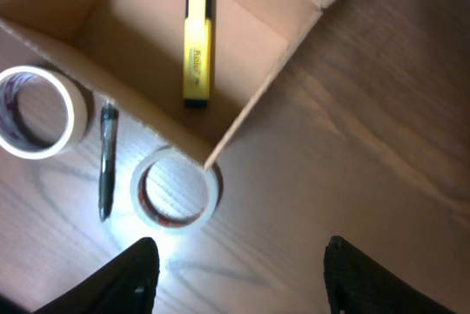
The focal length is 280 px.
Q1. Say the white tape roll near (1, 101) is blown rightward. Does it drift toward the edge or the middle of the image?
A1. the middle

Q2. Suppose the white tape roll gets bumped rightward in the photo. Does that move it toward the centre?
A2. yes

